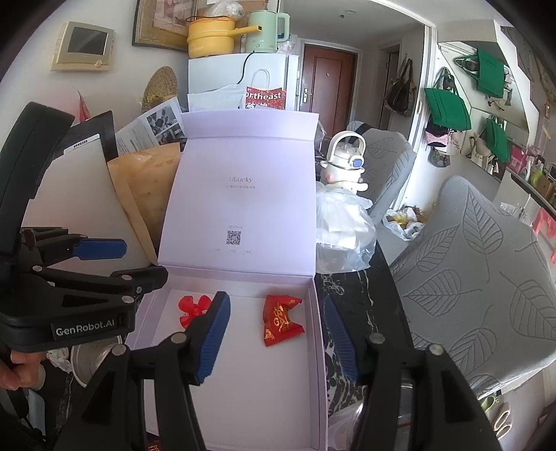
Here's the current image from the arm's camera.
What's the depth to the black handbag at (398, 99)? 1.46m.
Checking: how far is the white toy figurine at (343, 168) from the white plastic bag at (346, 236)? Just about 0.22m.
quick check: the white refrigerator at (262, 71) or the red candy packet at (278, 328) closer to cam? The closer one is the red candy packet.
